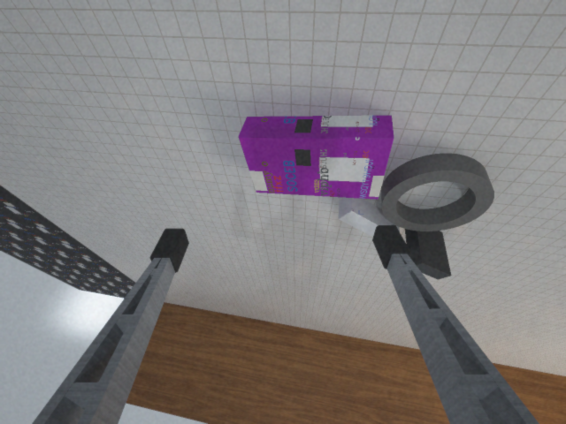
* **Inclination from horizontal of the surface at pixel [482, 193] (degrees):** 0
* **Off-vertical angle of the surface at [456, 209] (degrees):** 0
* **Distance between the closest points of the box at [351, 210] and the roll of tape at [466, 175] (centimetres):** 1
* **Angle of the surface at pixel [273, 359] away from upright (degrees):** 0
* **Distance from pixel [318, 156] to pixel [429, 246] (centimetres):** 20
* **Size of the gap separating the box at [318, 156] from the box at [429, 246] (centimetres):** 10
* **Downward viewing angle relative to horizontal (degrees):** 35
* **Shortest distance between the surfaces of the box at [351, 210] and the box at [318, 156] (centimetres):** 3
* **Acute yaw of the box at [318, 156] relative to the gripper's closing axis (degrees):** 7
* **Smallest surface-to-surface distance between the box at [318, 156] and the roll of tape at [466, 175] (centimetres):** 1
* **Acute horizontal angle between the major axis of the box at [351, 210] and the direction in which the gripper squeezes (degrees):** 30
